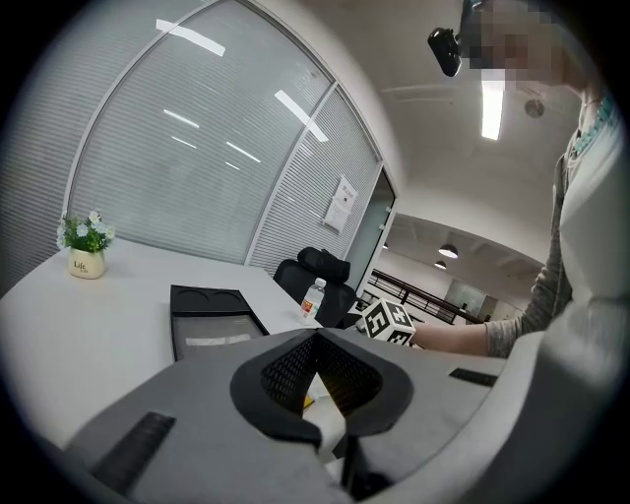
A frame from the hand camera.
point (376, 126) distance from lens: 5 feet
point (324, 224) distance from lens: 5 feet
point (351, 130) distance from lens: 4 feet
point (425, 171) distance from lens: 8 feet
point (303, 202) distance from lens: 4 feet
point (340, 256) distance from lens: 6 feet
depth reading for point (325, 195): 4 feet
